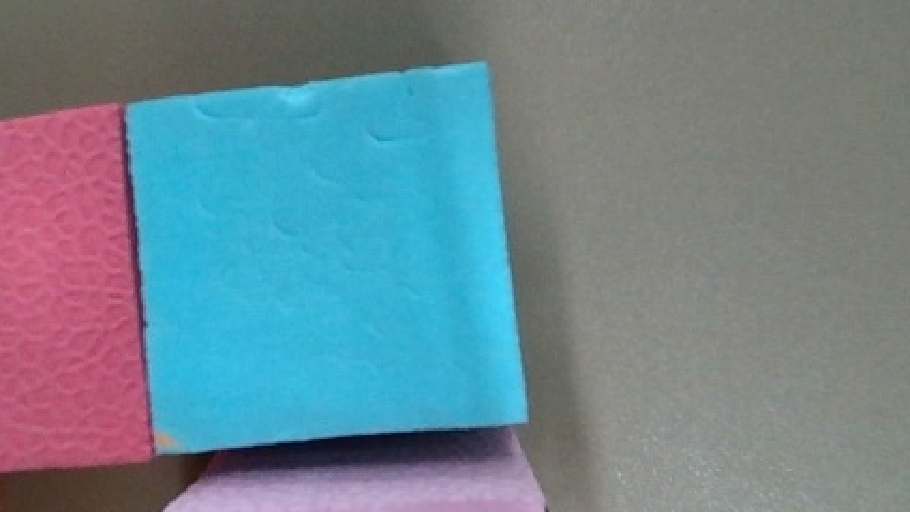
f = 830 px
<question>Find the distance between the light blue cube @ 328,279 and the camera. Measure in cm. Reply in plain English.</question>
<answer>The camera depth at the light blue cube @ 328,279 is 13.2 cm.</answer>
<question>I'd like to know the width of the light blue cube @ 328,279. Measure in cm. Reply in plain English.</question>
<answer>The light blue cube @ 328,279 is approximately 5.9 cm in width.</answer>
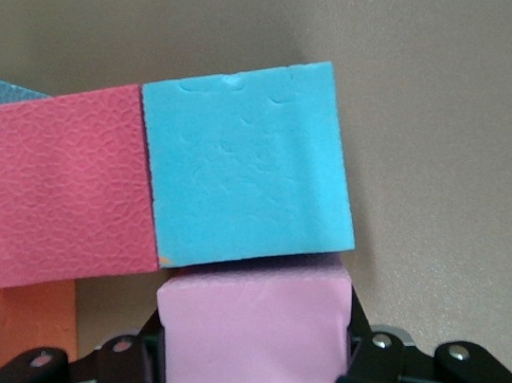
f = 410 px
<question>Find the distance between the pinkish-red block @ 63,193 and the camera. Measure in cm. Reply in plain English.</question>
<answer>The camera depth at the pinkish-red block @ 63,193 is 13.0 cm.</answer>
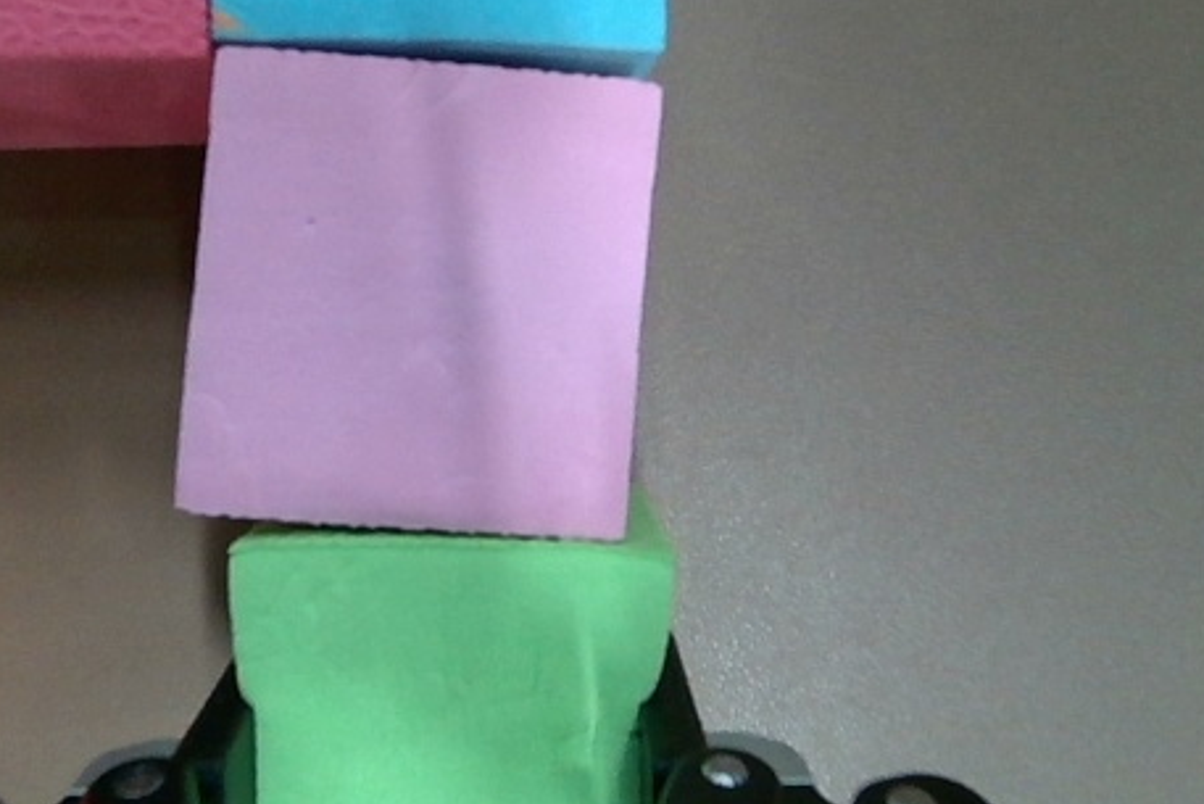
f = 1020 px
<question>Find the distance between the pink block @ 412,336 and the camera. Measure in cm. Reply in plain English.</question>
<answer>The camera depth at the pink block @ 412,336 is 13.2 cm.</answer>
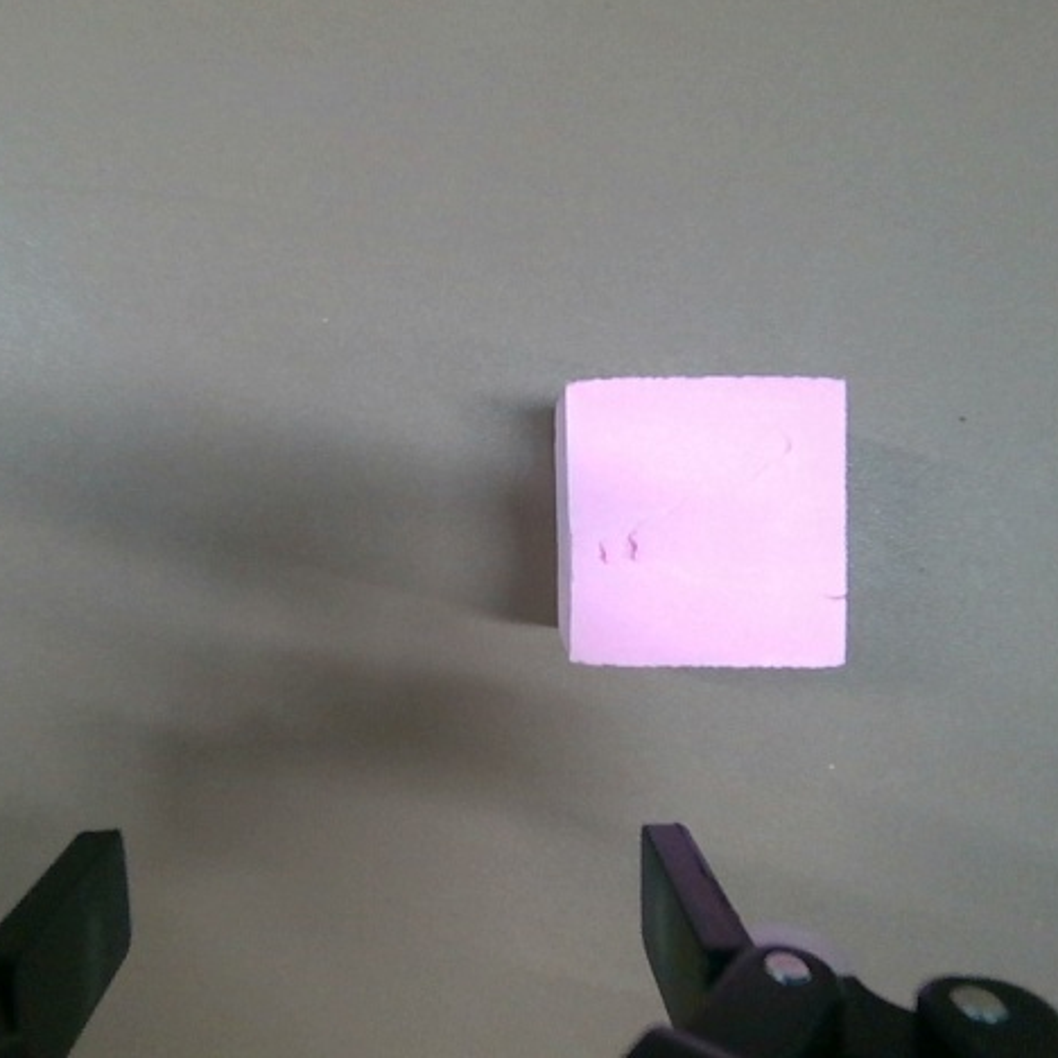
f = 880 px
<question>Find the distance between the pink block and the camera. Measure in cm. Reply in plain English.</question>
<answer>The camera depth at the pink block is 18.8 cm.</answer>
